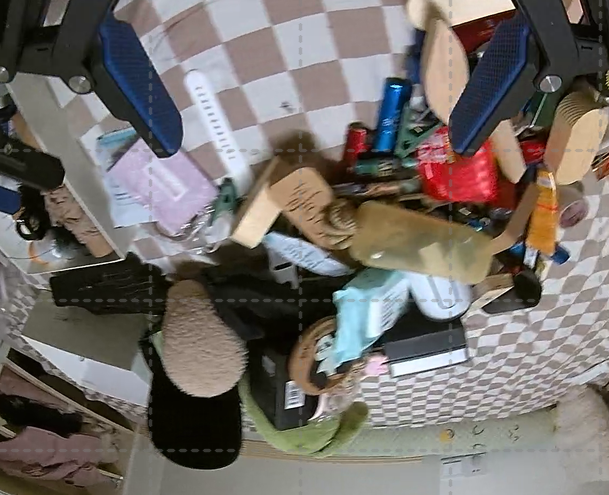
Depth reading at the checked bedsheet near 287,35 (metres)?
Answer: 0.198m
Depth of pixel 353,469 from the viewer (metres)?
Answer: 0.975m
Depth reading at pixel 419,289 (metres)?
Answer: 0.310m
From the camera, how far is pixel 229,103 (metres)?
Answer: 0.243m
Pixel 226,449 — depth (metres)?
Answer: 0.352m
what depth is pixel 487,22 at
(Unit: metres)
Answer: 0.158m
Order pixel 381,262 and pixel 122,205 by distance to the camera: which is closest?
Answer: Pixel 381,262
